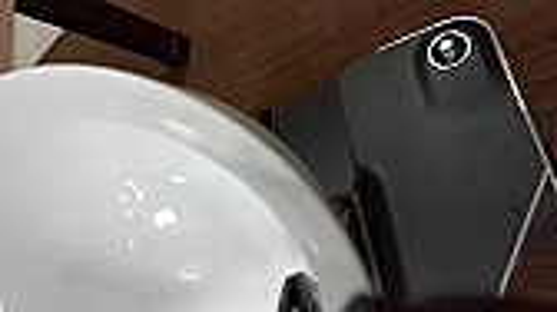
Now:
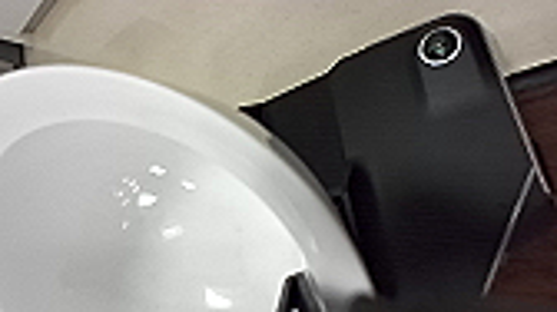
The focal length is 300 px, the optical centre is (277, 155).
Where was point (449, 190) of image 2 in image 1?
[460, 194]
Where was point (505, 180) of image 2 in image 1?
[517, 183]
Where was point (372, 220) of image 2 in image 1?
[383, 224]
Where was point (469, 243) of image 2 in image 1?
[481, 247]
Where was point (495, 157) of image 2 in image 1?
[507, 160]
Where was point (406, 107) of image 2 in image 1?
[415, 111]
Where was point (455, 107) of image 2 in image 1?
[465, 110]
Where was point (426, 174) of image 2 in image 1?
[436, 177]
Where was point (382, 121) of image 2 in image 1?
[391, 124]
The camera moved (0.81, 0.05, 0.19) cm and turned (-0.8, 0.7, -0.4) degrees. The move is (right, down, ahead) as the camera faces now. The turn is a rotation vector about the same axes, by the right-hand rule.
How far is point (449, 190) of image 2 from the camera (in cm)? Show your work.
Same point in image 1: (460, 194)
Lens distortion: small
With the camera's turn undone = (460, 194) rotated by (0.8, -0.7, 0.4) degrees = (454, 191)
Shift in x = 454 − 449 = 5 px, too small to triangulate
Depth ≈ 39.3 cm
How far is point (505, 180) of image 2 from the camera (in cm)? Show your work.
Same point in image 1: (517, 183)
Lens distortion: small
With the camera's turn undone = (517, 183) rotated by (0.8, -0.7, 0.4) degrees = (511, 180)
Shift in x = 511 − 505 = 6 px, too small to triangulate
Depth ≈ 35.8 cm
